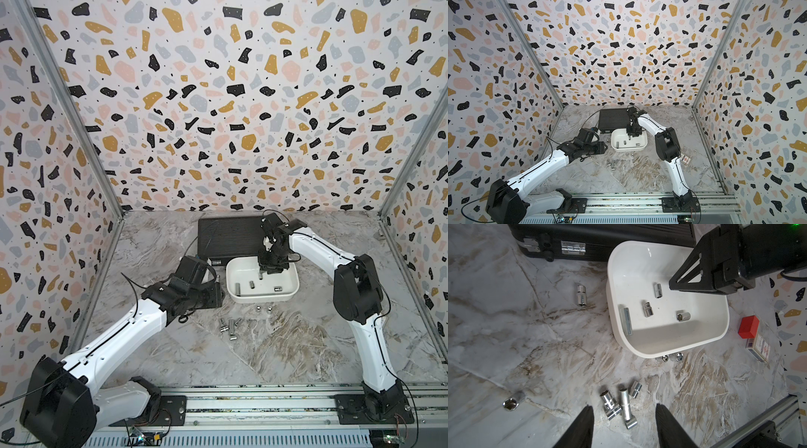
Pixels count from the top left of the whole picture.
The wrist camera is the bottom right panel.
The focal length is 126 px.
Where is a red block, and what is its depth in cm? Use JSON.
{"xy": [748, 326], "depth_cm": 36.3}
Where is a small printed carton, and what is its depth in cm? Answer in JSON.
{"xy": [758, 348], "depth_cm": 37.9}
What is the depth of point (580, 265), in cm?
21.8
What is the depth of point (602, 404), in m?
0.216
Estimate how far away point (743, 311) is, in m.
0.395
